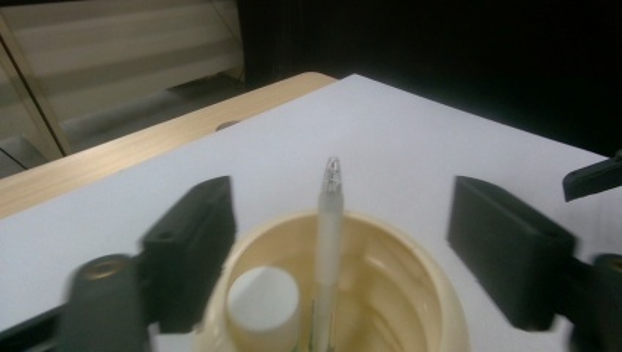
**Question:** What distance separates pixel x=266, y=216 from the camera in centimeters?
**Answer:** 27.7 cm from the camera.

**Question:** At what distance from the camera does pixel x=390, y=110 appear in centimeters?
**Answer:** It's about 44.8 cm away.

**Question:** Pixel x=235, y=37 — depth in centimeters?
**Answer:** The camera is 173.5 cm from pixel x=235, y=37.

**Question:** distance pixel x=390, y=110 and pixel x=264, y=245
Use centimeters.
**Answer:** It comes to 36.0 cm.

